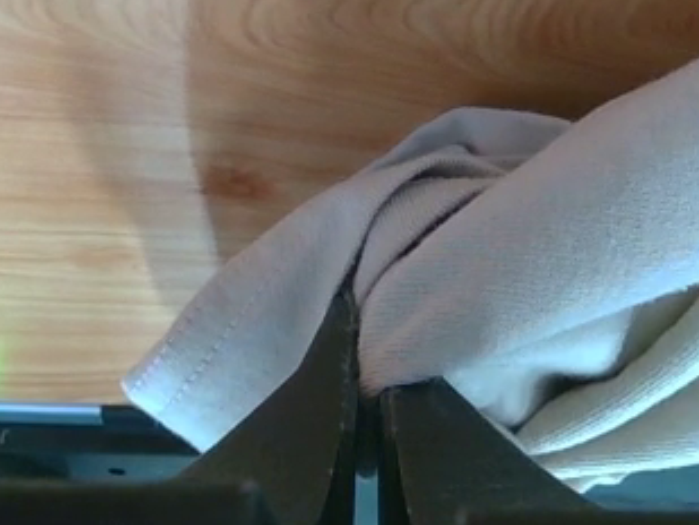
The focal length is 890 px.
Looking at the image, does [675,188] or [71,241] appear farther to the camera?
[71,241]

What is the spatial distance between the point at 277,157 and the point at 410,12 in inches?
1.92

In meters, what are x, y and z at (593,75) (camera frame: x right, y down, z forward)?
(0.048, -0.037, 0.171)

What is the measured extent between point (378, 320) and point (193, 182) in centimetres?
8.7

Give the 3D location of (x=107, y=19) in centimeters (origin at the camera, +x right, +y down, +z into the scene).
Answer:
(-4.5, -4.5, 16.2)

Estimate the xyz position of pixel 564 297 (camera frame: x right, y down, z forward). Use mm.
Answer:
(31, 5, 126)

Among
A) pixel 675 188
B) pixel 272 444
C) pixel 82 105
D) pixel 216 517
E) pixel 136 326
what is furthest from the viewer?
pixel 136 326

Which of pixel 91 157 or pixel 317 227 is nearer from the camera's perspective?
pixel 317 227

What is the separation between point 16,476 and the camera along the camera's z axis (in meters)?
0.30

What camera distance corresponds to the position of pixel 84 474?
316mm

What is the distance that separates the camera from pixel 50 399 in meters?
0.29

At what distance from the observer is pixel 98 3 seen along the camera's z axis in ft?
0.52

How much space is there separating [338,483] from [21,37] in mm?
123

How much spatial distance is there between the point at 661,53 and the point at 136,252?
0.13 m

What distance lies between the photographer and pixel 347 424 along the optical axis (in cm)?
9.4

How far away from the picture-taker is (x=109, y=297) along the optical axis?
0.24 metres

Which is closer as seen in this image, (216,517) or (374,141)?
(216,517)

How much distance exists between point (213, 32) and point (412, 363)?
0.272 feet

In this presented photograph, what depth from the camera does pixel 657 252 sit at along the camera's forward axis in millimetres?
126

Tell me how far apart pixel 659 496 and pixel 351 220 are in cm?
23.9

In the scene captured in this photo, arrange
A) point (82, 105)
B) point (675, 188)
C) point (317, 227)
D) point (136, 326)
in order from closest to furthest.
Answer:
point (675, 188)
point (317, 227)
point (82, 105)
point (136, 326)

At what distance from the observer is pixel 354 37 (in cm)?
16.4

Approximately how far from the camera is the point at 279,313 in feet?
0.50
